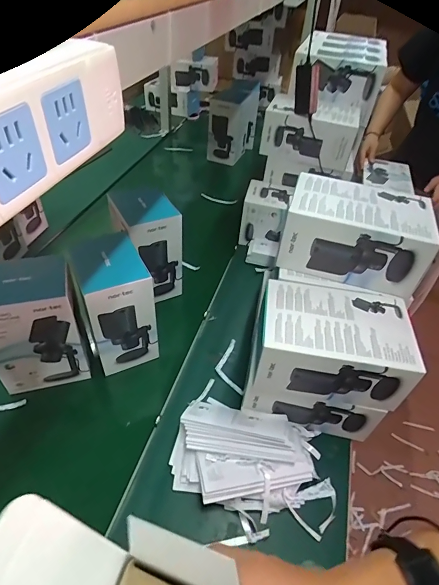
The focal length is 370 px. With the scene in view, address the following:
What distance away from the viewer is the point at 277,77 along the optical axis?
1.675 meters

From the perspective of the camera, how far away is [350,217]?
564 mm

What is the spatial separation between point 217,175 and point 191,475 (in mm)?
1123

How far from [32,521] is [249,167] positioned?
1471 millimetres

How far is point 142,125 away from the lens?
158.6cm

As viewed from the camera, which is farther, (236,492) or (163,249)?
(163,249)

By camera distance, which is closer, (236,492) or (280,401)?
(236,492)

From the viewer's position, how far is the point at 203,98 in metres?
1.804

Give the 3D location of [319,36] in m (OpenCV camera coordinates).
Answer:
(0.293, -0.749, 1.067)

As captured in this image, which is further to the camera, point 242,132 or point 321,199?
point 242,132

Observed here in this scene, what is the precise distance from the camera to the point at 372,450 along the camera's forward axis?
4.678 ft

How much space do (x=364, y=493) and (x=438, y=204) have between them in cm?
104.4

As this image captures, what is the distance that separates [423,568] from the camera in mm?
317

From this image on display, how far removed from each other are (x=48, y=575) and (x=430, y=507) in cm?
147.9

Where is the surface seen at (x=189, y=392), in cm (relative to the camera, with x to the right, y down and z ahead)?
(-5.9, 19.8, 72.3)

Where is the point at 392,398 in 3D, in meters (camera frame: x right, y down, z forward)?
(0.267, 0.164, 0.563)

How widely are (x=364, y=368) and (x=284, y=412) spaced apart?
19.0cm

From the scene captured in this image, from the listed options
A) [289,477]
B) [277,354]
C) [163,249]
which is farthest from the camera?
[163,249]

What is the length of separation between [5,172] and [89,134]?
0.211 feet

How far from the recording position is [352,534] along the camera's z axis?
125.0 cm

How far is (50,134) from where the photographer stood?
0.177 metres

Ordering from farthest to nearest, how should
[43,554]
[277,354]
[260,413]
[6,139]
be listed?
[260,413], [277,354], [43,554], [6,139]

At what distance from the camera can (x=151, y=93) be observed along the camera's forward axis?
5.467 feet
